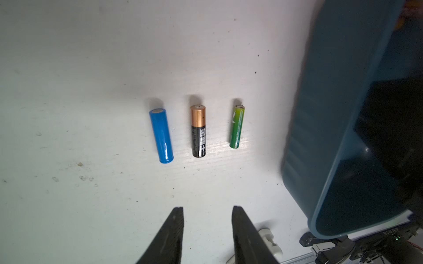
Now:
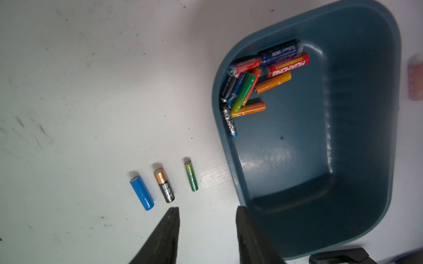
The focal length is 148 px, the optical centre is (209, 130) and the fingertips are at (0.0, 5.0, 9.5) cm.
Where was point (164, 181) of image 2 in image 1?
[201, 125]
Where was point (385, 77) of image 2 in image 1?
out of view
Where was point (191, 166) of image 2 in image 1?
[242, 113]
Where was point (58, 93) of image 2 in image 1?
out of view
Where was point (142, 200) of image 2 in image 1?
[160, 145]
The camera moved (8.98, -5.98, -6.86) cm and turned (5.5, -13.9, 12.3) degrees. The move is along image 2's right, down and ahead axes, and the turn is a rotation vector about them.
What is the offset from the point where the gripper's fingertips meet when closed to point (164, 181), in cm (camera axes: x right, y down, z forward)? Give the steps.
Same point in image 1: (201, 125)
Lens distortion: small
Corrected for the turn = (201, 125) rotated by (-5.5, 13.9, -12.3) degrees = (238, 137)
Parallax in x = 238 - 164 = 74 px
Pixels from centre = 238 - 209 = 29 px
Depth = (focal length · move right - pixels from centre · move ahead) / parallax = (148 · 8.98 - 29 · (-6.86)) / 74 = (1329.04 - (-198.94)) / 74 = 1527.98 / 74 = 20.6 cm
Right of the camera ≈ -6.4 cm
Down from the camera ≈ 6.7 cm
Offset = (right, down, depth) - fingertips = (-6.4, 6.7, 20.6) - (0.0, 5.0, 9.5) = (-6.4, 1.7, 11.1) cm
Between the fingers? no
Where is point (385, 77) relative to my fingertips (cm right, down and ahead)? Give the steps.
Same point in image 1: out of view, so can't triangulate
Depth by eye ≈ 13.7 cm
Right of the camera ≈ 16.3 cm
Down from the camera ≈ -4.6 cm
Offset = (right, down, depth) - fingertips = (16.3, -4.6, 13.7) - (0.0, 5.0, 9.5) = (16.3, -9.6, 4.2) cm
Between the fingers? no
